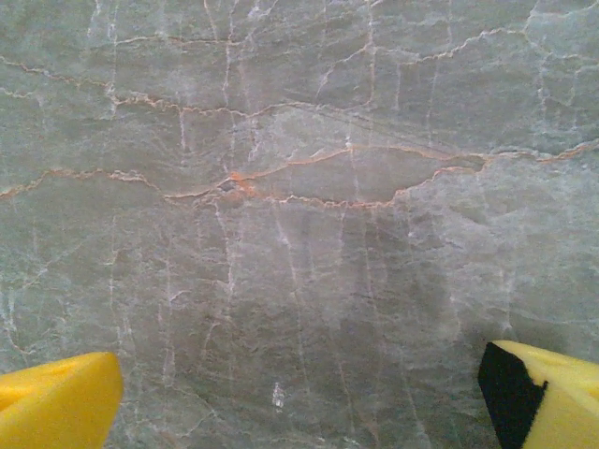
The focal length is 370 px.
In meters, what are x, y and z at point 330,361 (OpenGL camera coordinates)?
(0.010, -0.039, -0.106)

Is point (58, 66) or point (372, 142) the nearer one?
point (372, 142)

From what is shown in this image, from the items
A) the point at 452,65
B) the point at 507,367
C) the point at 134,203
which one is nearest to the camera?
the point at 507,367

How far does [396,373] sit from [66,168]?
0.429 feet

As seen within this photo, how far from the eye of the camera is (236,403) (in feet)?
0.368

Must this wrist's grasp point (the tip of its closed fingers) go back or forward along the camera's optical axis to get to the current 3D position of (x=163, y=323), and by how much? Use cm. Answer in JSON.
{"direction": "forward", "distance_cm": 2.6}

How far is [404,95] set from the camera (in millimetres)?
106

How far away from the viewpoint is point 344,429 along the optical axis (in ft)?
0.342

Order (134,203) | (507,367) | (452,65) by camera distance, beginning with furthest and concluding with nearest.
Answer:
(134,203), (452,65), (507,367)

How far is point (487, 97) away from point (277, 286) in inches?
3.15

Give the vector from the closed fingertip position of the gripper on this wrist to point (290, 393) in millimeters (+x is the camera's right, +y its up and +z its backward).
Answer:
(-2, -15, -15)

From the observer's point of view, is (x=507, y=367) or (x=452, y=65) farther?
(x=452, y=65)

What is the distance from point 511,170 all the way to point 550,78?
2.7cm

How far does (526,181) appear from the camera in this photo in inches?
3.82

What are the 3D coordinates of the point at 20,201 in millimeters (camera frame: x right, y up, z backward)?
(-103, 9, -137)

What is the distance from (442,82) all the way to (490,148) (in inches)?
0.90

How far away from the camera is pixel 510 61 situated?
0.100 m

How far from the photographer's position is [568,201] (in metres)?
0.094

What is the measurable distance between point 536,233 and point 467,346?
0.035 m

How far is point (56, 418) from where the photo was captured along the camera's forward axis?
0.072m

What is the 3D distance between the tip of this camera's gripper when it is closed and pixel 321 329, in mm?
16

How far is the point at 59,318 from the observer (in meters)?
0.130

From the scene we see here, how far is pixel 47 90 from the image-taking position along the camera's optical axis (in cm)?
13.7

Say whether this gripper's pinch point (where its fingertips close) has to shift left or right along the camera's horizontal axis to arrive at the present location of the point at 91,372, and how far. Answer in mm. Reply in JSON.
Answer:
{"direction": "left", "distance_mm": 47}

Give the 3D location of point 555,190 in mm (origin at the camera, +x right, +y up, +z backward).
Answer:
(68, 9, -95)

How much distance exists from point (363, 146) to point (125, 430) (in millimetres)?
119

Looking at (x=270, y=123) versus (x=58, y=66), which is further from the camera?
(x=58, y=66)
